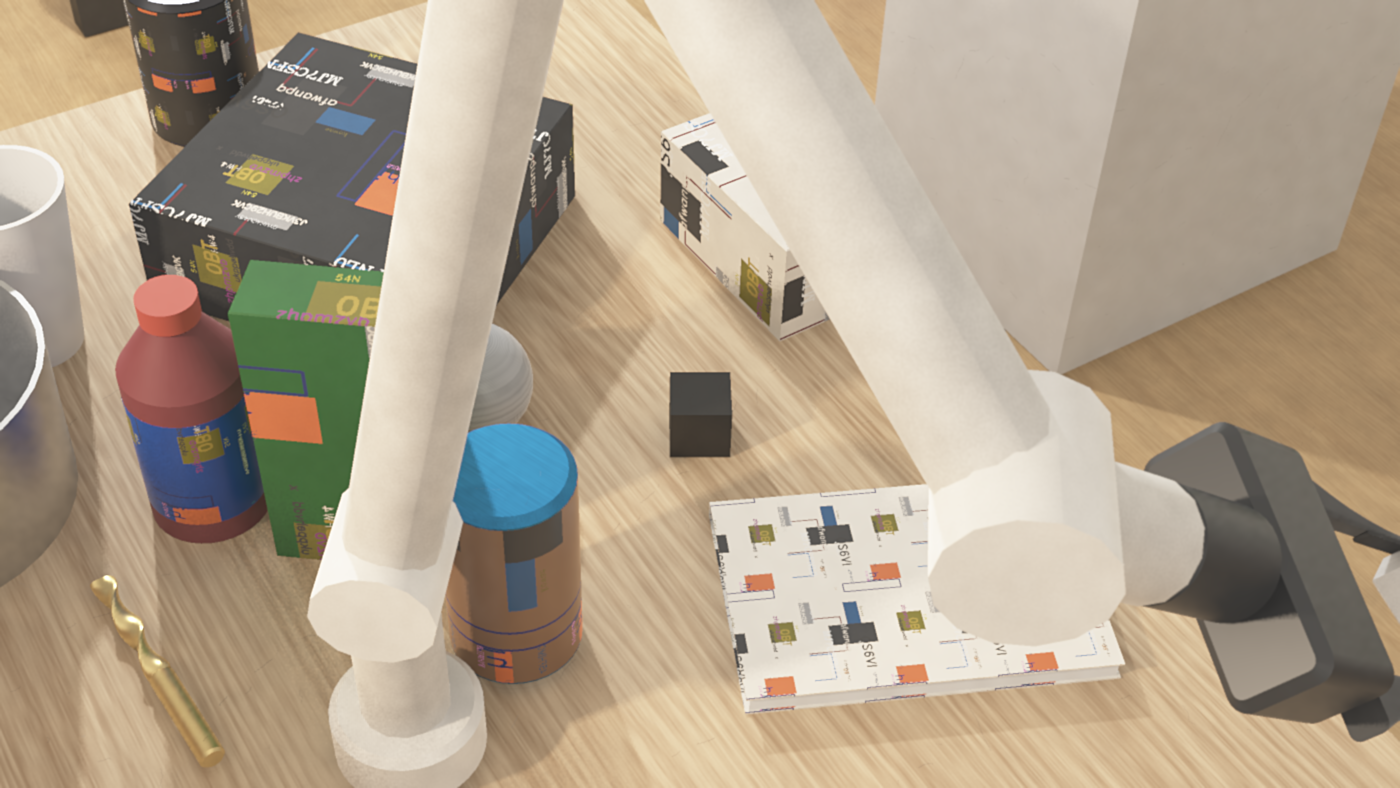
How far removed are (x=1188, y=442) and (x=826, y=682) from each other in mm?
305

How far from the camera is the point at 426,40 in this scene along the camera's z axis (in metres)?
0.604

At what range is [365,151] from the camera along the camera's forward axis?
110.5 cm

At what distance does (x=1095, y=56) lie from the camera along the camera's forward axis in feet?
6.932

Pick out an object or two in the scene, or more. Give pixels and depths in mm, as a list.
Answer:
- bottle (189, 416): 919 mm
- can (516, 555): 853 mm

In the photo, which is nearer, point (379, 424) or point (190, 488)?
point (379, 424)

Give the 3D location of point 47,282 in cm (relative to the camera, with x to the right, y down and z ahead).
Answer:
(-35.6, -6.1, 103.0)

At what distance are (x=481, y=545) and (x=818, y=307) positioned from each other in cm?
32.8

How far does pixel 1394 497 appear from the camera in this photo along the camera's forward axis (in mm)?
2282

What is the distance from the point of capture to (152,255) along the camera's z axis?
1.089 m

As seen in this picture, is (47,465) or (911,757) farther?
(47,465)

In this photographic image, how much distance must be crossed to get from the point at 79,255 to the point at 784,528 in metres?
0.475

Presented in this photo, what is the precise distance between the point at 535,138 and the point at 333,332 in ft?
0.966

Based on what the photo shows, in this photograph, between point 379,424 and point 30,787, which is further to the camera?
point 30,787

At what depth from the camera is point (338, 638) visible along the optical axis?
796 mm

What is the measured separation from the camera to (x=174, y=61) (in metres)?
1.167

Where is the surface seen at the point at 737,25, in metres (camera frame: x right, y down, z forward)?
(0.010, -0.101, 0.515)

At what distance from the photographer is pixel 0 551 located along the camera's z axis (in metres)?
0.946
